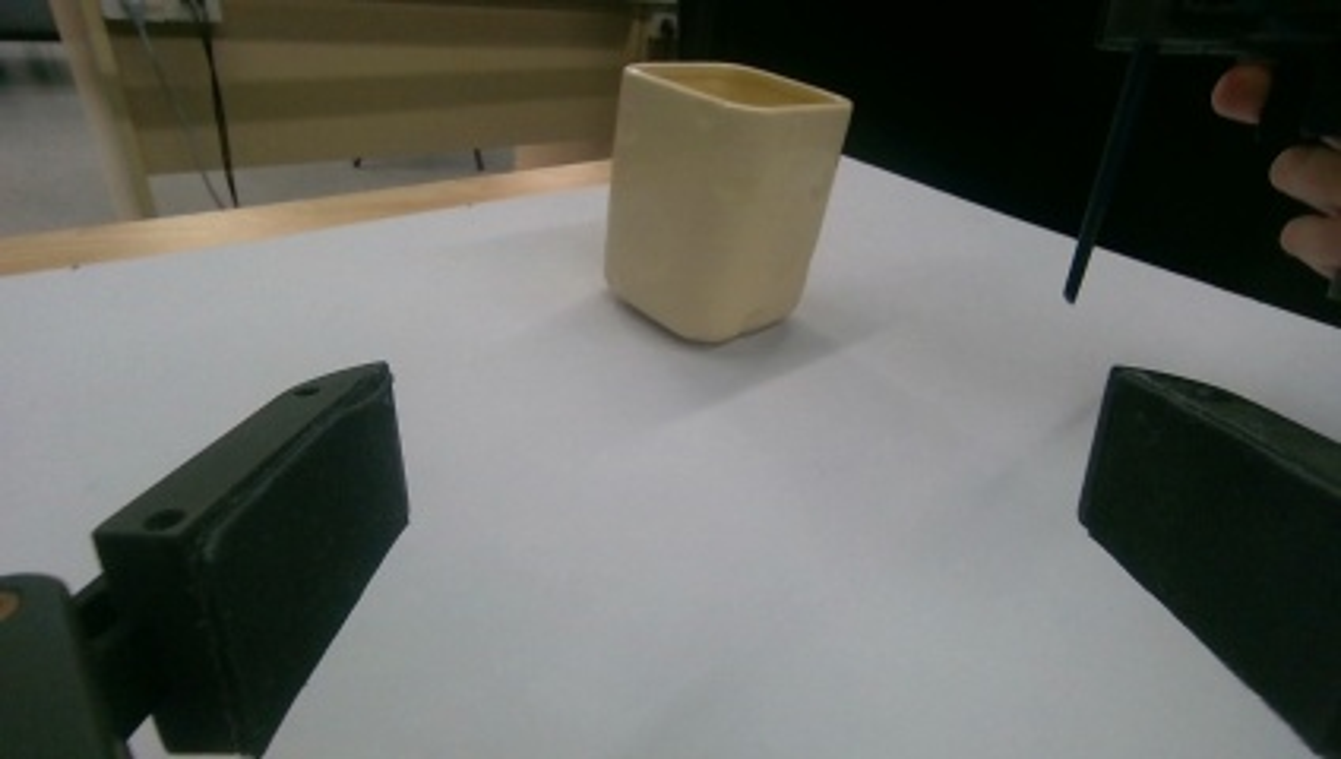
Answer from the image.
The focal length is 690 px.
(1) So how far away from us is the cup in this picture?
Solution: 280 millimetres
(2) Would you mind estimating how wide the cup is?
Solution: 100 millimetres
